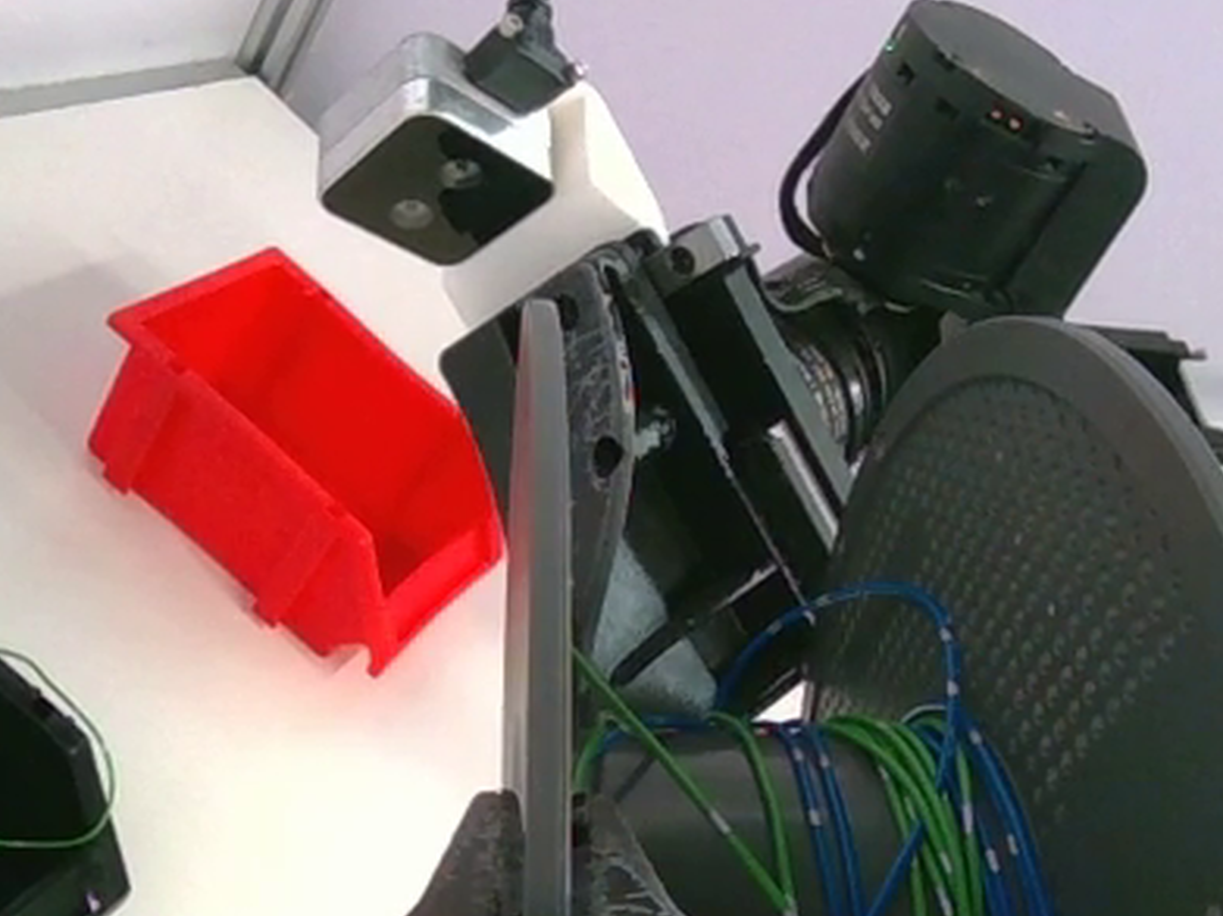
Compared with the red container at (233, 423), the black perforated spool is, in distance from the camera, closer.
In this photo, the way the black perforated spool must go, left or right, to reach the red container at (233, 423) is left.
